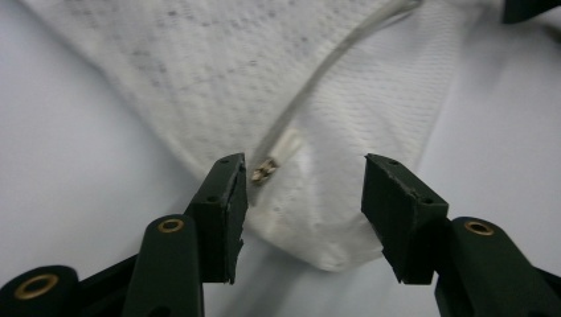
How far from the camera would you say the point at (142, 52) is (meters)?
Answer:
That's 0.160 meters.
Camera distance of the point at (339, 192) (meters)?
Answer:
0.135 meters.
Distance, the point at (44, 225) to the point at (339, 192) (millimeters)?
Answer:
Estimated: 128 millimeters.
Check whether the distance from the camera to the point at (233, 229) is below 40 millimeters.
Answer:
No.
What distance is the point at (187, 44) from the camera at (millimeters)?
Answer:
It's roughly 164 millimeters from the lens.
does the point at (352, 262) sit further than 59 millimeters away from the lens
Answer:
Yes.
